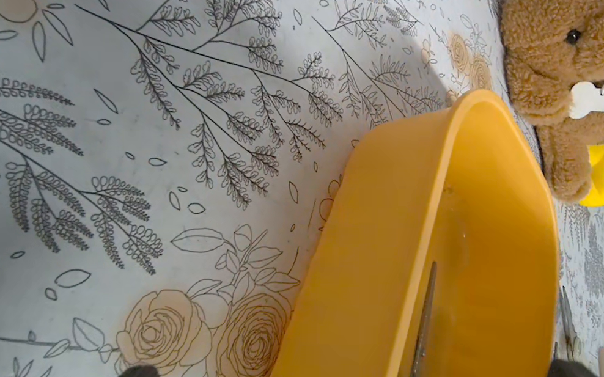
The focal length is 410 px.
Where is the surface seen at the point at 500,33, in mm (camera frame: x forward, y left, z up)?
(357, -186, 135)

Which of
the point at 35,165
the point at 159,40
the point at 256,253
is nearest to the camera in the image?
the point at 35,165

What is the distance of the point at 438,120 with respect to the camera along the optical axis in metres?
0.167

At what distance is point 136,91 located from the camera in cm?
14.3

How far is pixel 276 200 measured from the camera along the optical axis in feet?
0.603

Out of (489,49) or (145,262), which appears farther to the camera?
(489,49)

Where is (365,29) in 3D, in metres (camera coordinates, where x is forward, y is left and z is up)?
(0.224, -0.037, 0.084)

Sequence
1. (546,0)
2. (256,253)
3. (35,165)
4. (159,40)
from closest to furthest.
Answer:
(35,165) → (159,40) → (256,253) → (546,0)

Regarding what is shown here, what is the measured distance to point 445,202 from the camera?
0.893ft

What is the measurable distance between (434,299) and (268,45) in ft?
0.597

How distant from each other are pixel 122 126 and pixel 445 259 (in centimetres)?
21.5

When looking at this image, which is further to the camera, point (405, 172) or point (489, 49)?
point (489, 49)

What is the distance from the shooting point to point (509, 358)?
249 mm

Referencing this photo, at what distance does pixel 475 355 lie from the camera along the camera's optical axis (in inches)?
10.31

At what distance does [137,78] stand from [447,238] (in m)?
0.214

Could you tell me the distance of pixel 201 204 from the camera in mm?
160

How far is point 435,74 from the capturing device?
27.6 centimetres

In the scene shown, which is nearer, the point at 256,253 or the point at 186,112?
the point at 186,112

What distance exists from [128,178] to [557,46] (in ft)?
1.119

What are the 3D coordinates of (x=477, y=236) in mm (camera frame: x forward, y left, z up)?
(284, -125, -31)

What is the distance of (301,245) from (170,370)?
6.9 cm

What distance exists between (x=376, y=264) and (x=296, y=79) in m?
0.087

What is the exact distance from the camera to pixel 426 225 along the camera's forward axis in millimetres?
145
